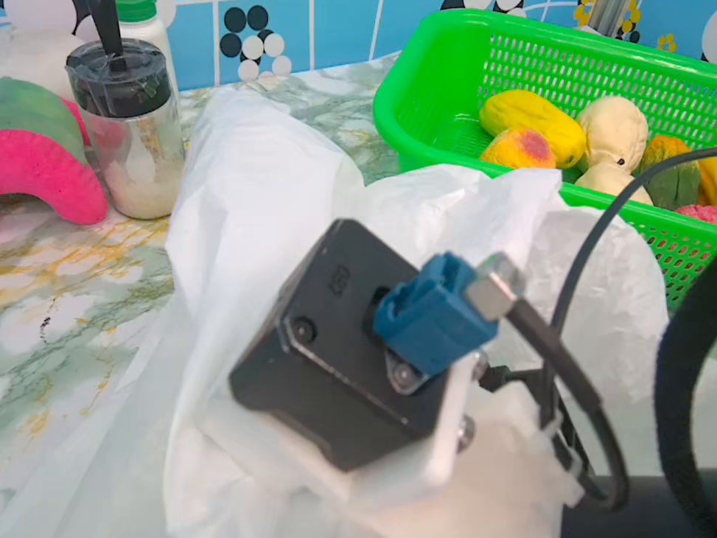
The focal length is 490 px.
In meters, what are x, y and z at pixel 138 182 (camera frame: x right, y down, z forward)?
(-0.167, -0.061, 0.391)

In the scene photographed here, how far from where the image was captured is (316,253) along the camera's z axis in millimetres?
93

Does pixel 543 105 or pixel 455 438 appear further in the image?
pixel 543 105

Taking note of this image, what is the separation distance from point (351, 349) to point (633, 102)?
494mm

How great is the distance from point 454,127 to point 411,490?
0.51 metres

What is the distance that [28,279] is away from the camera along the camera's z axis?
0.36 metres

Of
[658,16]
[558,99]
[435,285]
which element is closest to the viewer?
[435,285]

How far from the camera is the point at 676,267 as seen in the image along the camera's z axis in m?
0.35

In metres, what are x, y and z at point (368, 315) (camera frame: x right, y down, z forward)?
(0.002, 0.008, 0.090)

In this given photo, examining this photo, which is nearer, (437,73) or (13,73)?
(13,73)

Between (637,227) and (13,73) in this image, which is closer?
(637,227)

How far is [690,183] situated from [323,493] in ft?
1.56

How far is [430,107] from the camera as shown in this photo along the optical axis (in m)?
0.50

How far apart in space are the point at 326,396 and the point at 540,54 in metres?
0.52

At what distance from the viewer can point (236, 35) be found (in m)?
0.58

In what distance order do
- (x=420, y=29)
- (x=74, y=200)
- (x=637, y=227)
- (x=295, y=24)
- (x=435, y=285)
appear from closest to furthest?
(x=435, y=285) → (x=637, y=227) → (x=74, y=200) → (x=420, y=29) → (x=295, y=24)

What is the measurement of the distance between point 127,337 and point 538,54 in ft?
1.50

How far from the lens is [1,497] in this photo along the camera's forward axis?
26.3cm

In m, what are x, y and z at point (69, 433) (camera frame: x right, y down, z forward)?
(-0.166, 0.090, 0.285)

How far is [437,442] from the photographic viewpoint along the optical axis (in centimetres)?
8.1

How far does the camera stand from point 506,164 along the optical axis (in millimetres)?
409

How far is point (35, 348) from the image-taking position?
325 millimetres
